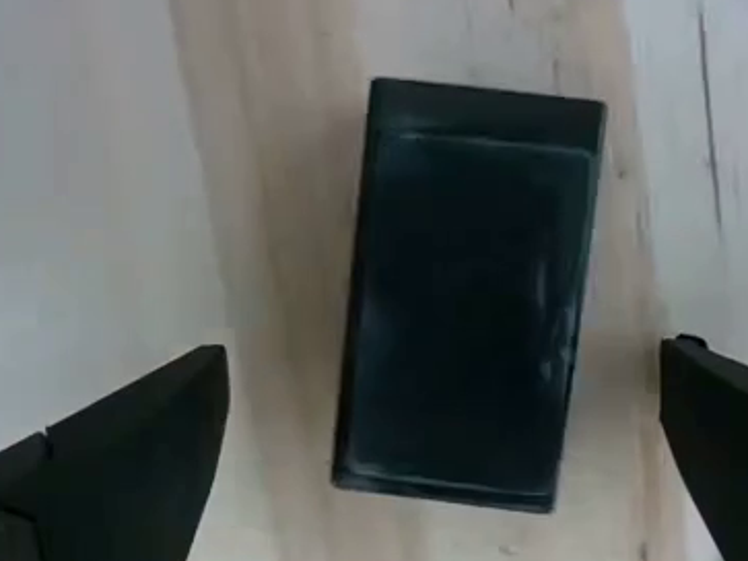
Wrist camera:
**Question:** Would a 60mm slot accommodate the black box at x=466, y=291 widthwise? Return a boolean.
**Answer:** true

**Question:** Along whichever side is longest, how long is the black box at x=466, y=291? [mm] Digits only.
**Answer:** 60

